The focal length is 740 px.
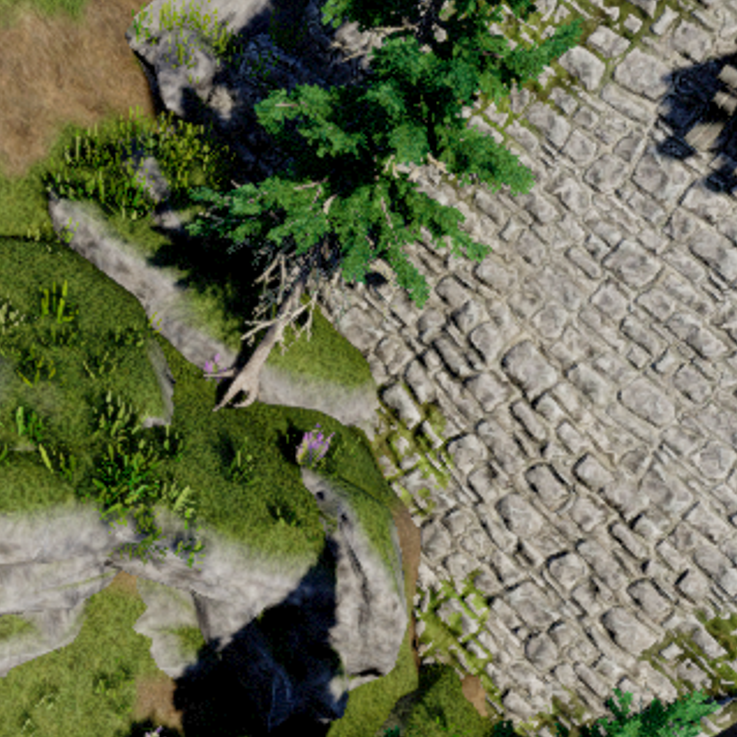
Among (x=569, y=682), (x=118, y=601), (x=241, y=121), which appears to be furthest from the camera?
(x=241, y=121)

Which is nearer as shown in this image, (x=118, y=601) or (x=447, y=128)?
(x=118, y=601)

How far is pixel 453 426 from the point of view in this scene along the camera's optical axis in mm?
14113

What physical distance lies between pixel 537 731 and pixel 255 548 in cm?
736

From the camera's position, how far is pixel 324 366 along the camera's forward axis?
14.0 m

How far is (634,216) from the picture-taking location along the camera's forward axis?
13.0 m

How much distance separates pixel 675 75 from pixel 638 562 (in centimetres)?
763

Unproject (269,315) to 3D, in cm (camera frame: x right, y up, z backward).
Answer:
(-194, 89, -1406)

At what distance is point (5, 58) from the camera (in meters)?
14.4

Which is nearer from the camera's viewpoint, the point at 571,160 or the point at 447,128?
the point at 447,128

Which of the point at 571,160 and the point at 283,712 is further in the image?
the point at 571,160

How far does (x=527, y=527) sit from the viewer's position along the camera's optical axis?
1366 cm

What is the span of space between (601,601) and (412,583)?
3.32 meters

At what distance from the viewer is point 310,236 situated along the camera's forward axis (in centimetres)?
1007

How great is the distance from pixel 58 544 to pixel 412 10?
8.46 m

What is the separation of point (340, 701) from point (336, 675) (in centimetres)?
48

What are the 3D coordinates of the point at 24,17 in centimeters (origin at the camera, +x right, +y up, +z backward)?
(-679, 667, -1493)

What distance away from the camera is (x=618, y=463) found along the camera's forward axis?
1332 centimetres

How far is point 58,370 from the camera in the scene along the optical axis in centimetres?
1075

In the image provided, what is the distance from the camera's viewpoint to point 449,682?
13.7m

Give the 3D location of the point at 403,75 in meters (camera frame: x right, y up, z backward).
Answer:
(0.31, 3.35, -9.60)

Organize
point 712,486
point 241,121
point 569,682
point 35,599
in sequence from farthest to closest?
point 241,121 > point 569,682 > point 712,486 > point 35,599

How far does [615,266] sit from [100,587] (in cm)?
965
